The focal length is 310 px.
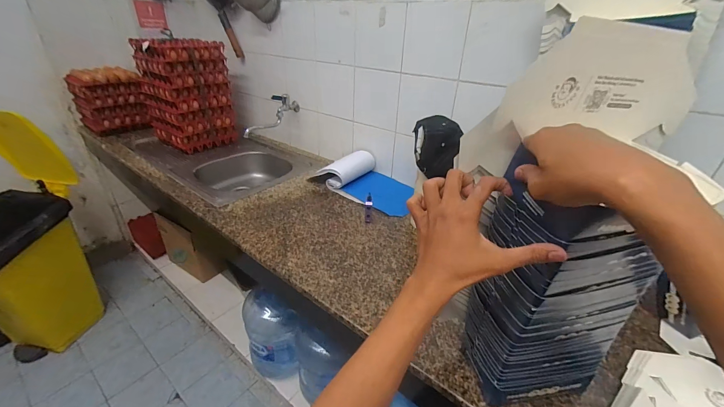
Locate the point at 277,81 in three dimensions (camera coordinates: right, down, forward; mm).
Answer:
(-385, -555, 1399)

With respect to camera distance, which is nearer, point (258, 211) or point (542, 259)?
point (542, 259)

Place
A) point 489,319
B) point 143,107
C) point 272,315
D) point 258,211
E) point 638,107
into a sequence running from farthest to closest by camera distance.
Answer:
point 143,107
point 272,315
point 258,211
point 489,319
point 638,107

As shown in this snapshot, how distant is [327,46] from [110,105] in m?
1.049

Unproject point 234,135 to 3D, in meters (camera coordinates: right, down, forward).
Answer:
(-0.627, -0.337, 1.521)

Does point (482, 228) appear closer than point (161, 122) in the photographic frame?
Yes

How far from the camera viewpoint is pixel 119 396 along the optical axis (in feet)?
4.220

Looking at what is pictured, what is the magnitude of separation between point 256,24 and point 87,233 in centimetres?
148.1

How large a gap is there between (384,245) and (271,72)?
101.2 centimetres

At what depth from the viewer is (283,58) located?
52.61 inches

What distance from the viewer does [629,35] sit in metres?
0.310

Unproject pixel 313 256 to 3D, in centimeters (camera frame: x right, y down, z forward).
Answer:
(-12.6, 14.0, 80.7)

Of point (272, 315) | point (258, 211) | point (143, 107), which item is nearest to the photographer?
point (258, 211)

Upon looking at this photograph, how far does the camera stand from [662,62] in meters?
0.344

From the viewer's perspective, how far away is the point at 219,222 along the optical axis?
921 mm

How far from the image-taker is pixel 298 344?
43.13 inches

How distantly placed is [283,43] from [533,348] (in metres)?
1.366

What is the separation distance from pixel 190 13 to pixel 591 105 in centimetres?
180.1

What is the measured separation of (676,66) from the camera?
351mm

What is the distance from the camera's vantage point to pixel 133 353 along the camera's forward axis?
1.434 metres

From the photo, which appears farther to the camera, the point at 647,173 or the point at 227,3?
the point at 227,3

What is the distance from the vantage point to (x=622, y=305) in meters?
0.420

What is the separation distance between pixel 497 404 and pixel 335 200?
28.50 inches
